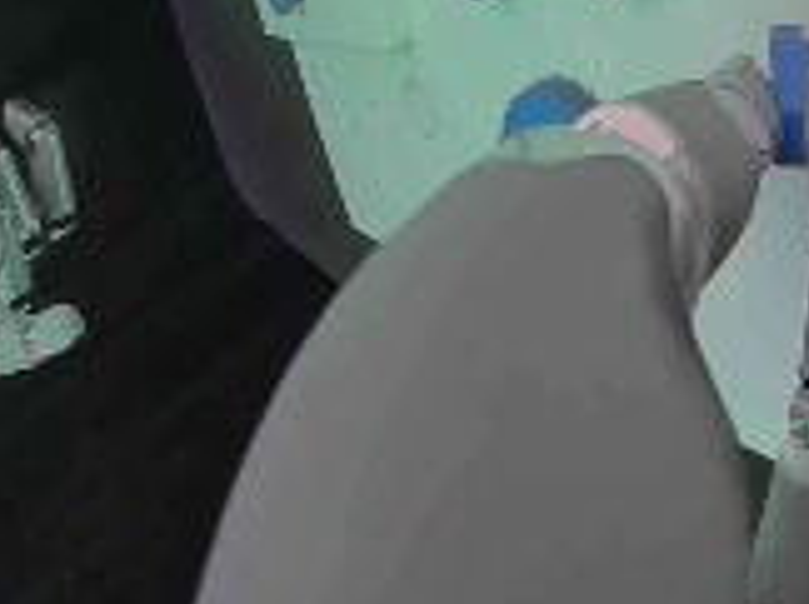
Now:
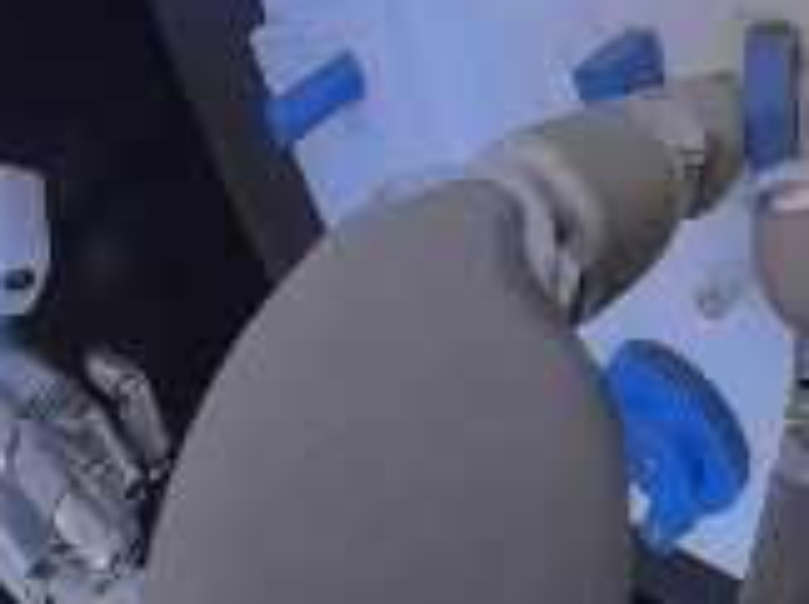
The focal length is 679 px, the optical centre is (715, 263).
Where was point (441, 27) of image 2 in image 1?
out of view
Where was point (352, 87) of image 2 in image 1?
out of view
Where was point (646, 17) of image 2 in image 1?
out of view
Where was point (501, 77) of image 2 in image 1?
out of view
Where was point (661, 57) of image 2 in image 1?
out of view
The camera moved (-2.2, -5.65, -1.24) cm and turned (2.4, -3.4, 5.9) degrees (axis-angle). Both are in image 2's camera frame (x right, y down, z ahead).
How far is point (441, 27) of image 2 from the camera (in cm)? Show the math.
In image 1: out of view, so can't triangulate
Estimated depth ≈ 21.3 cm
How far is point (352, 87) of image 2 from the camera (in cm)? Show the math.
In image 1: out of view, so can't triangulate
Estimated depth ≈ 23.5 cm
